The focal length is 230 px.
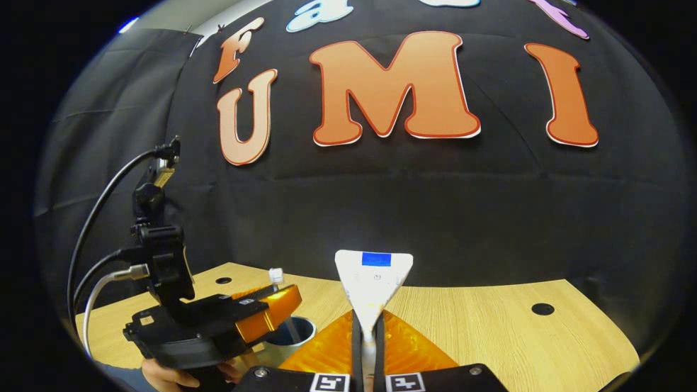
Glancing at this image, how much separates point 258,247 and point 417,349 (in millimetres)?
641

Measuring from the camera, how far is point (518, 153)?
13.44 inches

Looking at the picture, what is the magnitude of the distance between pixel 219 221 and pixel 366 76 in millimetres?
672

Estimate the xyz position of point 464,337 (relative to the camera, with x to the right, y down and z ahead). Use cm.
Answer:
(18.7, 25.8, 26.6)

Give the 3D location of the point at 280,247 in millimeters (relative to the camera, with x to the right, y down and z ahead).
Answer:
(-195, 161, 606)

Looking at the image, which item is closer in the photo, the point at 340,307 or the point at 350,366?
the point at 350,366

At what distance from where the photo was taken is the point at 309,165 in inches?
20.58

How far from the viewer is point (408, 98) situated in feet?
1.320

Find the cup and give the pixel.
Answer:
(291,333)

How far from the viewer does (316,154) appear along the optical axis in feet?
1.674

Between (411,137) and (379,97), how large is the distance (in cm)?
11.6

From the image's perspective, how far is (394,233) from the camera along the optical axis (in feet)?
1.577

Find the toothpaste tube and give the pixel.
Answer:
(372,276)

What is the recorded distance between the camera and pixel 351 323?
11.3 centimetres

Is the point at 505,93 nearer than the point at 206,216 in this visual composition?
Yes

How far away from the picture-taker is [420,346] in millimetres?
84

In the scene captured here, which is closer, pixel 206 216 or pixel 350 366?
pixel 350 366

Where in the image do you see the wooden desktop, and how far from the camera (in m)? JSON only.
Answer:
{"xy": [511, 351], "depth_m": 0.192}

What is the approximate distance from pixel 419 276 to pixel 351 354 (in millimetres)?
451

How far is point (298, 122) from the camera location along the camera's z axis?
512mm
